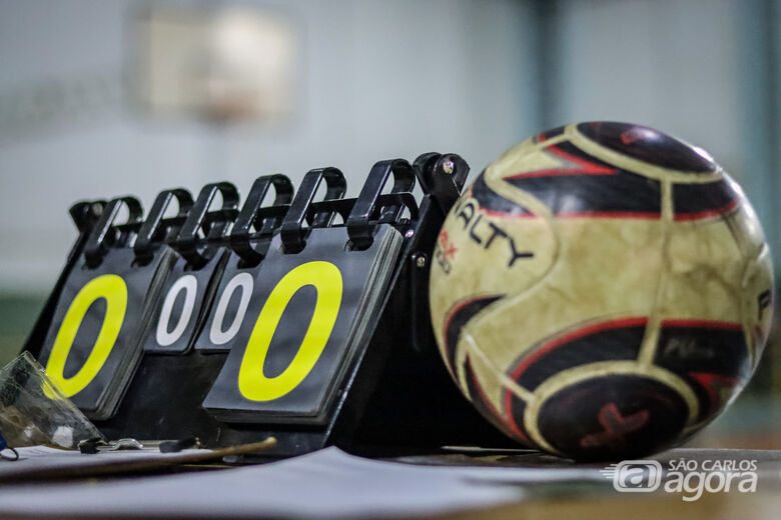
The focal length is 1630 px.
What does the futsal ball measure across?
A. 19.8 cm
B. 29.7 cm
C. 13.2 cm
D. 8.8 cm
A
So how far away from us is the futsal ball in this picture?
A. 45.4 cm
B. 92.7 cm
B
